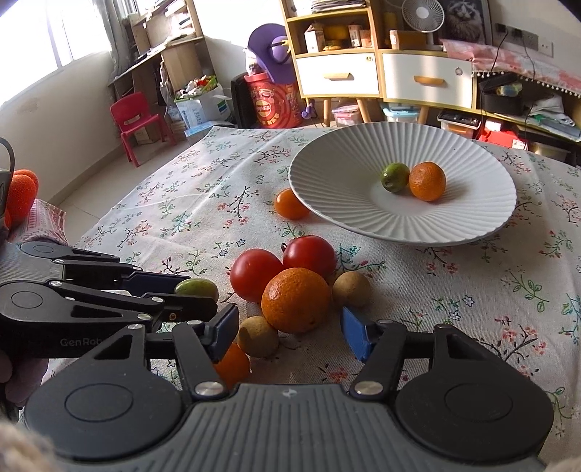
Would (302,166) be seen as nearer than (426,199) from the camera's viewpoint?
No

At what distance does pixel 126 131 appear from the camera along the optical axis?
4.867 feet

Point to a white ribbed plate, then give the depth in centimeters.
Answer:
(344,189), 23.8 centimeters

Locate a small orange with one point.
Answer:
[291, 204]

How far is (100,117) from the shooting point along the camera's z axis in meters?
1.73

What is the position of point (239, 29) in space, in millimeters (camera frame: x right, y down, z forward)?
(-283, -1270, 1185)

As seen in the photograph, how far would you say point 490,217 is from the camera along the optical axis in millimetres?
158

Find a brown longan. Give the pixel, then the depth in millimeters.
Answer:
[259, 336], 153 millimeters

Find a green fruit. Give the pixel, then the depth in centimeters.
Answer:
(395, 176), 22.8 centimeters

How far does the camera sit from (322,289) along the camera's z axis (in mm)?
153

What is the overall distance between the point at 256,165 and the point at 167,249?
0.520 ft

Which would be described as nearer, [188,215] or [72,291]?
[72,291]

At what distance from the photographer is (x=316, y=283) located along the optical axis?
0.502 ft

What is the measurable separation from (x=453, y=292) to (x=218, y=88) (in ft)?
5.46

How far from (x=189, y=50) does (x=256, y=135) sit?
1561mm

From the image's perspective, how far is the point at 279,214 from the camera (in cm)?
25.7

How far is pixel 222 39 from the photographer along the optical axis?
4.214ft

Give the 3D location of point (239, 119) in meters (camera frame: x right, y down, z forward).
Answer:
(-0.260, -0.676, 1.304)

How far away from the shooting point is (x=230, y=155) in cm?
39.4

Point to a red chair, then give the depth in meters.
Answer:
(136, 121), 1.643 meters

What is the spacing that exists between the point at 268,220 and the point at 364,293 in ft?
0.42

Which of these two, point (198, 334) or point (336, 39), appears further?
point (336, 39)
